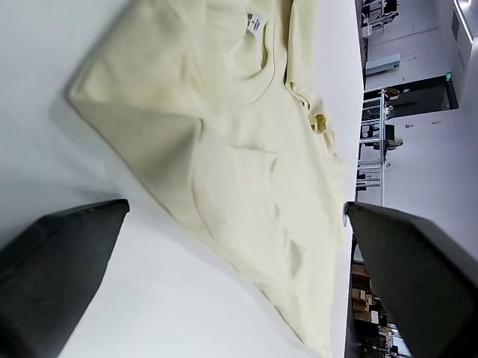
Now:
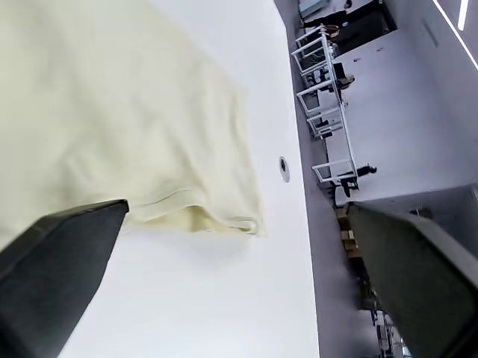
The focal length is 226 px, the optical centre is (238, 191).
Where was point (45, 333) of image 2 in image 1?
on the gripper
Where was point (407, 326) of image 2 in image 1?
on the gripper
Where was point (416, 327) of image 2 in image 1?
on the gripper
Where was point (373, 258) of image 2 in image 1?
on the gripper
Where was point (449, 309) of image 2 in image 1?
on the gripper
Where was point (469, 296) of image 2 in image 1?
on the gripper
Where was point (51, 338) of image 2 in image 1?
on the gripper
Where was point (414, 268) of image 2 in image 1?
on the gripper
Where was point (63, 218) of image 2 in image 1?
on the gripper
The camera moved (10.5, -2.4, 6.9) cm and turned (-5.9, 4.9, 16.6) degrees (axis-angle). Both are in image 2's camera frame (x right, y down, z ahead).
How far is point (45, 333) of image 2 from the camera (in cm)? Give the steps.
Match in image 1: it moves with the camera, so can't triangulate
Estimated depth ≈ 5.6 cm
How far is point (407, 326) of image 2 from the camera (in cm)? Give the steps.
Match in image 1: it moves with the camera, so can't triangulate
Estimated depth ≈ 6.3 cm
